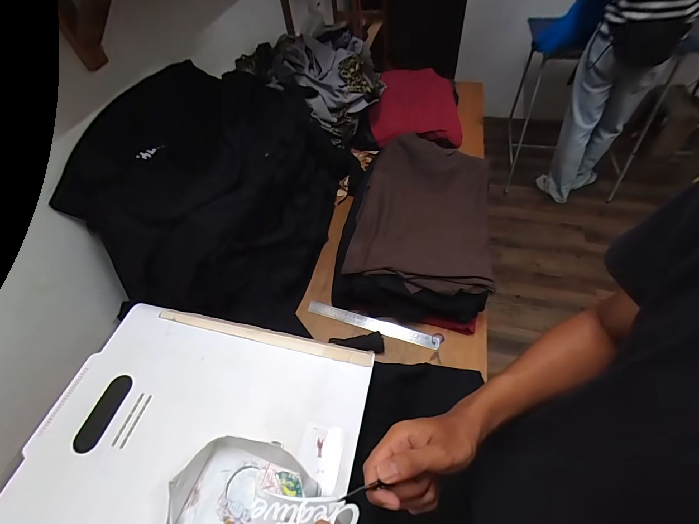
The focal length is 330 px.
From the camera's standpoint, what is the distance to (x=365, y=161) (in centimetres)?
115.3

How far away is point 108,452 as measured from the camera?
521 millimetres

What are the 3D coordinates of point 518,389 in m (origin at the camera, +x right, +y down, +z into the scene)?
(0.192, 0.146, 0.379)

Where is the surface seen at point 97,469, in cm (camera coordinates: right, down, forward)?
(-38.4, 31.7, 50.9)

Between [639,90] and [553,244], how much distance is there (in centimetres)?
83.3

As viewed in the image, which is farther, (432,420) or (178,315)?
(178,315)

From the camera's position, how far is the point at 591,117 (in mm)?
1693

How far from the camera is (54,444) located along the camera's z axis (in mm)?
531

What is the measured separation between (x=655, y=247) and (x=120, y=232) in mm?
806

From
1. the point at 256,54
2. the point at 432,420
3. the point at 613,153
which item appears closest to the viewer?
the point at 432,420

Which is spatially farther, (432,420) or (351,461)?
(351,461)

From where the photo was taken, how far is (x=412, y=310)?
0.768 metres

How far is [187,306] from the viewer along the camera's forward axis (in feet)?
2.405

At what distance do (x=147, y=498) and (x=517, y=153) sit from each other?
94.48 inches

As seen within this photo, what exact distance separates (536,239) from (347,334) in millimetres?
1539

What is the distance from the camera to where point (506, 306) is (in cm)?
165.4

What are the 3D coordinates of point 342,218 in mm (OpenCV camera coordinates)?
(-21, -133, 1010)

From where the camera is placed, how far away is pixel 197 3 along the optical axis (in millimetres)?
1037

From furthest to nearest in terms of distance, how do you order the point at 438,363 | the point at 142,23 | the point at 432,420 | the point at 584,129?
the point at 584,129 > the point at 142,23 > the point at 438,363 > the point at 432,420

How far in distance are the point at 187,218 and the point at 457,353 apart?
0.630 m

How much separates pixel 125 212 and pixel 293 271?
0.371 metres

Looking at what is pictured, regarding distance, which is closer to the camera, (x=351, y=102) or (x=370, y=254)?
(x=370, y=254)

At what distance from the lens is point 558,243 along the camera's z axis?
1883mm
